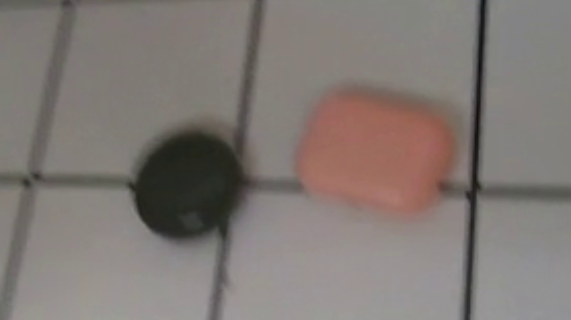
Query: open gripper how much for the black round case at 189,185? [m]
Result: 0.047
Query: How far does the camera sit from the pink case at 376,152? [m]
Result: 0.317
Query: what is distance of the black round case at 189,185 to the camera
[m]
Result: 0.337
